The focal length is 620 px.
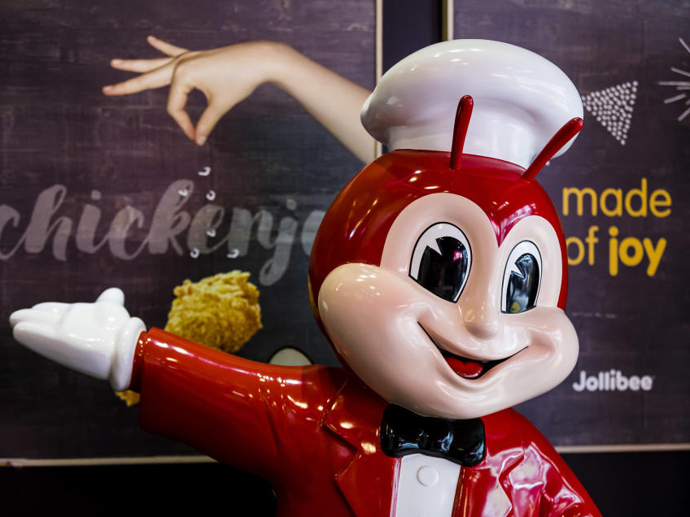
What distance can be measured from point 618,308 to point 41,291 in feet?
3.85

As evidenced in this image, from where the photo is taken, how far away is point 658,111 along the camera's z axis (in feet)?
4.35

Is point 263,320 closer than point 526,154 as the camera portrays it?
No

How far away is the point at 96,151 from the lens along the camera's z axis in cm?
121

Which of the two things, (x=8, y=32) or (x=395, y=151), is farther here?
(x=8, y=32)

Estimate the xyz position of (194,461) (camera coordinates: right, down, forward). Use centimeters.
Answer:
(-29, 40, 121)

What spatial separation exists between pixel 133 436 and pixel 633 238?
110 cm

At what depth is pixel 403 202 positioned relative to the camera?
789 mm

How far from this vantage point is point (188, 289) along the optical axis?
3.84 feet

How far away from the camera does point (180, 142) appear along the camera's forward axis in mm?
1222

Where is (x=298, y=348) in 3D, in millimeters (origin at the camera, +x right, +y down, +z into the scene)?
(-92, 177, 1221)

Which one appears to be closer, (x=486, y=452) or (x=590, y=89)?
(x=486, y=452)

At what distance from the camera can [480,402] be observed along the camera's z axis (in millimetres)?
775

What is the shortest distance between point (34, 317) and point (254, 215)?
498 mm

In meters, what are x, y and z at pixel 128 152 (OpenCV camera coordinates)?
(-0.42, -0.21, 1.22)

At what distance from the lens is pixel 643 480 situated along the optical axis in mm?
1331

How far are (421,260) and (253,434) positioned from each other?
0.33 metres

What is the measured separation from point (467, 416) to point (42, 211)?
90cm

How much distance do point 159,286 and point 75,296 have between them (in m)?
0.16

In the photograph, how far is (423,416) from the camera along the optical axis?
33.2 inches

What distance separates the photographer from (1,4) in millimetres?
1197
